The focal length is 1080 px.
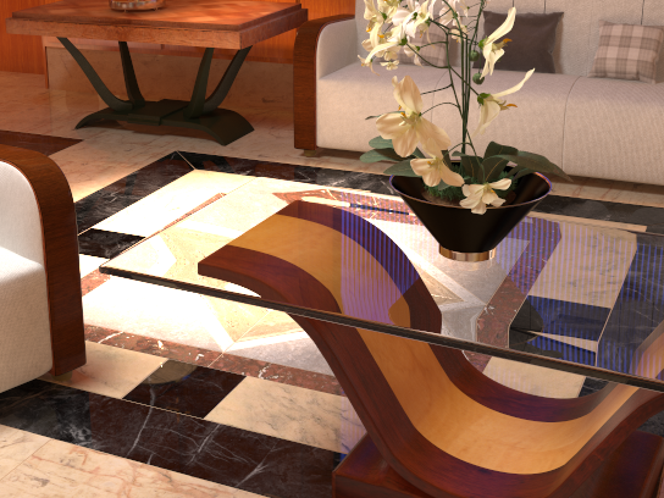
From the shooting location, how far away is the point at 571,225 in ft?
8.35

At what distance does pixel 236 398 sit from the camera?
278 centimetres

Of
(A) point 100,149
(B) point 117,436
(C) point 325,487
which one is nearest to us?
(C) point 325,487

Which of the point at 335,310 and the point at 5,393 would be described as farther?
the point at 5,393

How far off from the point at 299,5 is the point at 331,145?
0.83 meters

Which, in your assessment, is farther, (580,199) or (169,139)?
(169,139)

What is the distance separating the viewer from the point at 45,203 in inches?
104

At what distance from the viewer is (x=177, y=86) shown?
580 centimetres

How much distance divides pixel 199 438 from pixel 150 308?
0.77 meters

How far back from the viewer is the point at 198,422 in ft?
8.74

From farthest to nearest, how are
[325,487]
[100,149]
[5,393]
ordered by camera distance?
[100,149]
[5,393]
[325,487]

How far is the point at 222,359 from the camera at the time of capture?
2978 millimetres

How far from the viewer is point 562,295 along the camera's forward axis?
217cm

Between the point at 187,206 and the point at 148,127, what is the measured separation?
126 cm

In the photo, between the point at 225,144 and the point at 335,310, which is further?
the point at 225,144

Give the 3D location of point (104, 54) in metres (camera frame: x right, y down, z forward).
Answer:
(-1.27, -1.09, 5.92)

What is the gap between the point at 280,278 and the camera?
2.24 m

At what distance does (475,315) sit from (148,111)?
336 centimetres

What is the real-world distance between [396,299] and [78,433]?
3.05 ft

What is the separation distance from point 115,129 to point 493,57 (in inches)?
135

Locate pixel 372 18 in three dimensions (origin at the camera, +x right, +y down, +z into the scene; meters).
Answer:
(0.09, -0.49, 2.29)

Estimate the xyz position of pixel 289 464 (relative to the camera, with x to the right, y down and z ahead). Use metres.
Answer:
(-0.10, 0.48, 2.50)

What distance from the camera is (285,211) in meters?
2.63
